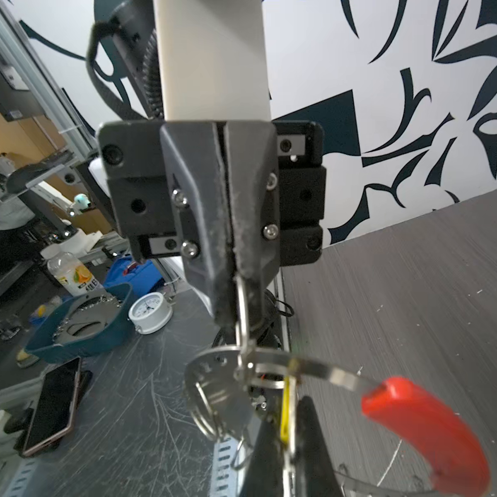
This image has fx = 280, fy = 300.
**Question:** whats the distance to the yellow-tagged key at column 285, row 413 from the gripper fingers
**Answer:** I'd put it at 0.012 m.

